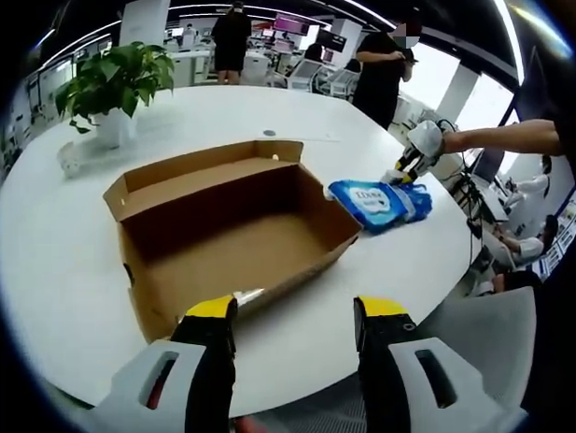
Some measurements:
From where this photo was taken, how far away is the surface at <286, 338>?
22.8 cm
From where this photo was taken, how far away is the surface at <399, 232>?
40.6 cm
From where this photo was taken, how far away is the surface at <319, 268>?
27.8 cm
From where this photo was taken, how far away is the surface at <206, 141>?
46.9 cm
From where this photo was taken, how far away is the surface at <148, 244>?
23.6 cm
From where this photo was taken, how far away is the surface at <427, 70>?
302.1 cm
